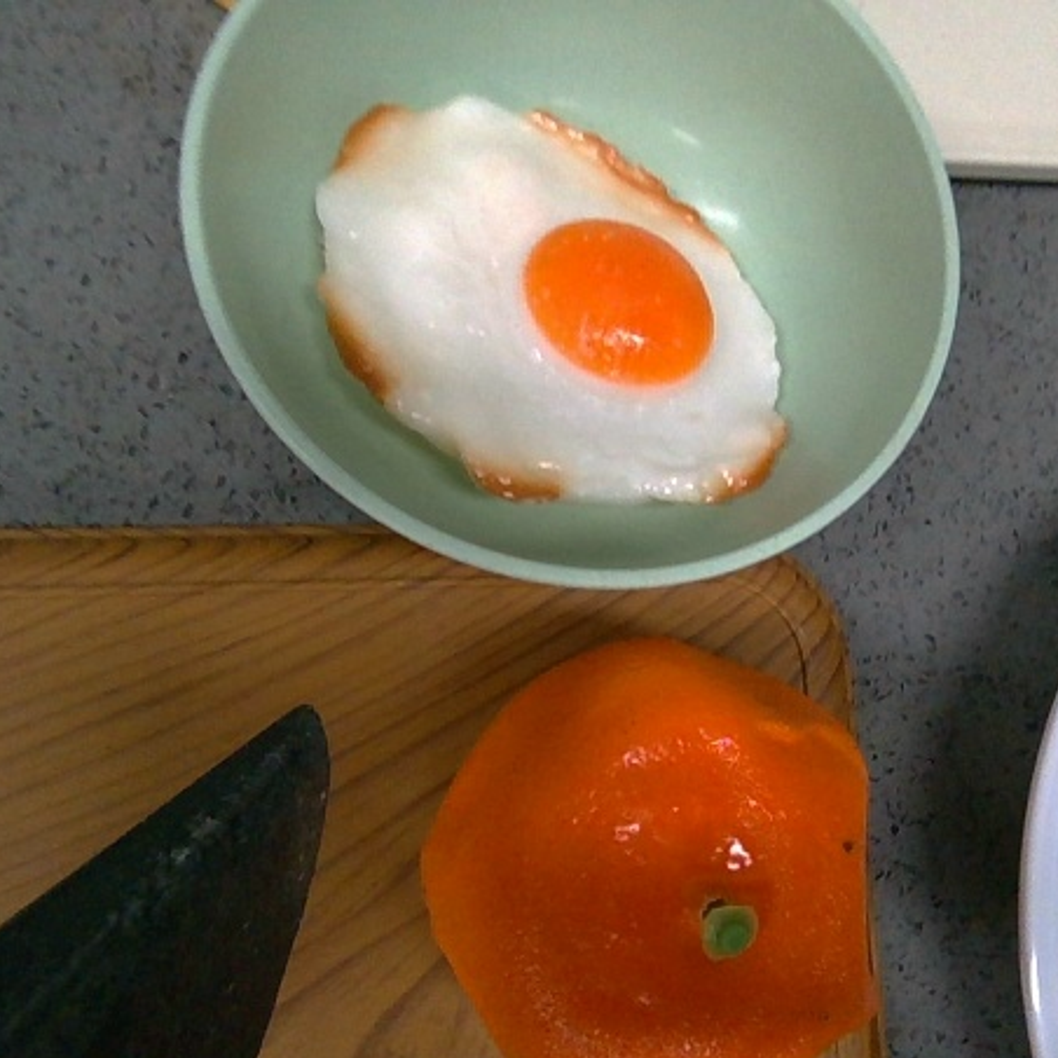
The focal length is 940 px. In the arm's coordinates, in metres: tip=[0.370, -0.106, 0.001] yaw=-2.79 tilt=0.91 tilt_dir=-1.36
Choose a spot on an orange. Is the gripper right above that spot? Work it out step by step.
Orange: at (663, 881)
Where the gripper would land: (652, 785)
Error right in the picture ≈ 0.002 m
Error up in the picture ≈ -0.012 m
Picture right, in the arm's axes = (cos(yaw), sin(yaw)) = (cos(-2.79), sin(-2.79)) = (-0.939, -0.344)
Picture up, in the arm's axes = (-sin(yaw), cos(yaw)) = (0.344, -0.939)
Move = error right × picture right + error up × picture up = 0.002 × (-0.939, -0.344) + (-0.012) × (0.344, -0.939) = (-0.006, 0.011) m
Goal = tip + move = (0.370, -0.106) + (-0.006, 0.011) = (0.364, -0.095) m
Distance to move = √((-0.006)² + 0.011²) = 0.013 m
Lined up (within 0.02 m)? 0.013 < 0.02, so yes
